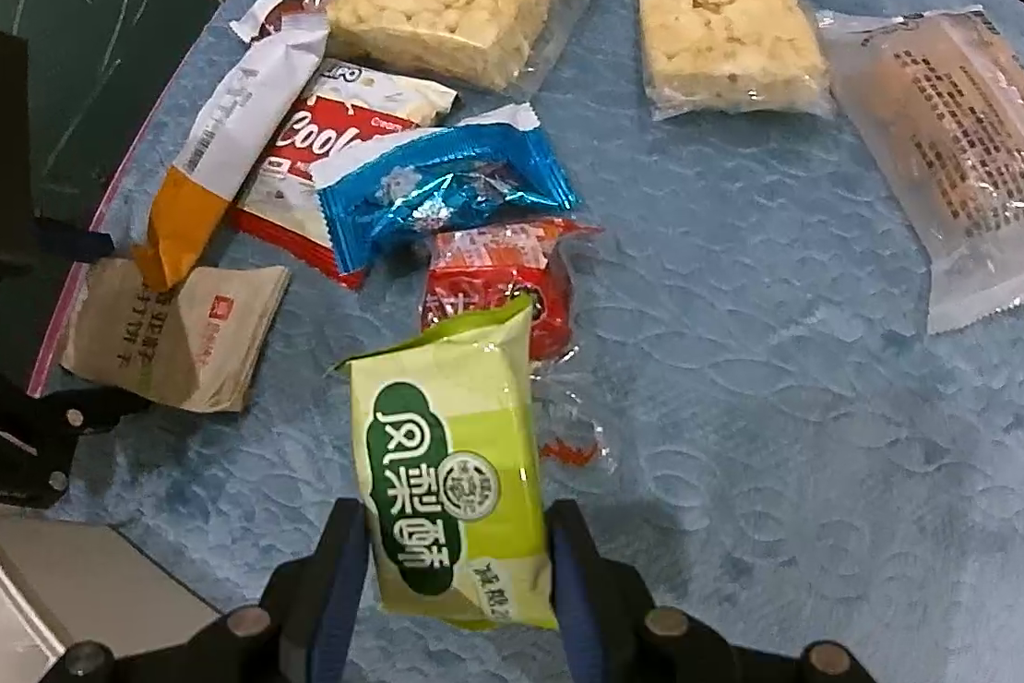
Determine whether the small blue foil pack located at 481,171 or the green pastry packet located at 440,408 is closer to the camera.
The nearer one is the green pastry packet.

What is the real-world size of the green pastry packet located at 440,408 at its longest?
About 2.5 inches.

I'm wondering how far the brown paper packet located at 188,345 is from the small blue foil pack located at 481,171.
Looks like 4.9 inches.

